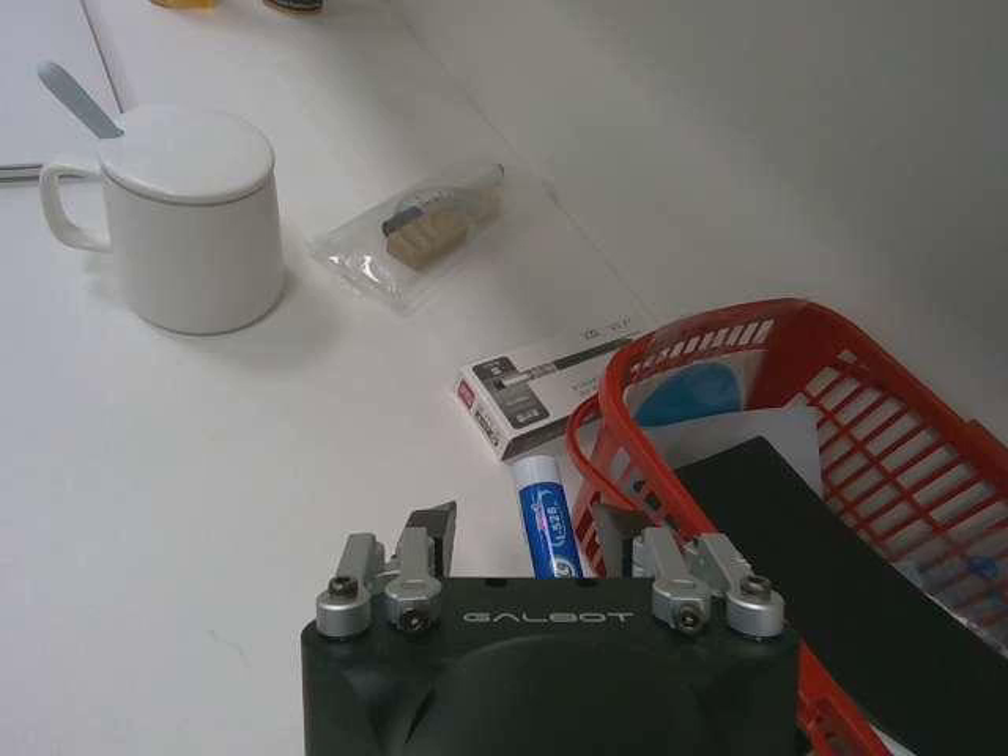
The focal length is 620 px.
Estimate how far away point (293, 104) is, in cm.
53.7
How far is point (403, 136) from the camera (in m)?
0.547
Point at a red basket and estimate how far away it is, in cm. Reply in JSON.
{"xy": [882, 457], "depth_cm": 32.6}
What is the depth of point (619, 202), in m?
0.476
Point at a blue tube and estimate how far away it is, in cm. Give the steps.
Pixel: (547, 526)
Edges: (524, 523), (567, 513)
Span in pixels = sqrt((567 - 524)**2 + (523 - 513)**2) = 44 px
Actual span ~ 1.4 cm
Distance = focal length * actual span / span in pixels = 620 * 1.4 / 44 = 19.7 cm
